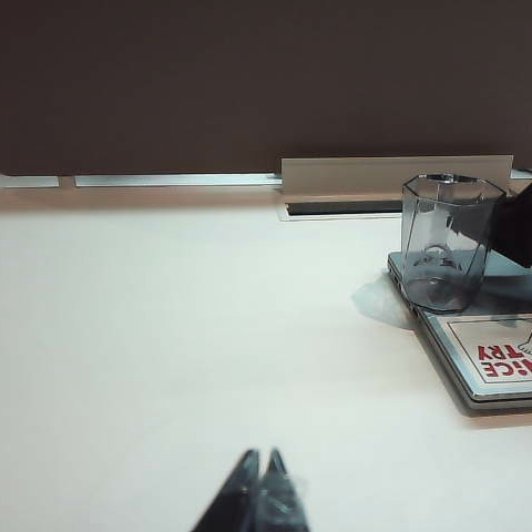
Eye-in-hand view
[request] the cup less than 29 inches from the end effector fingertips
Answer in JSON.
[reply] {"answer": true}
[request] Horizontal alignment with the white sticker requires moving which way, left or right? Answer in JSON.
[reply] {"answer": "right"}
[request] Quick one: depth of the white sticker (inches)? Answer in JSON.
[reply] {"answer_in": 15.6}
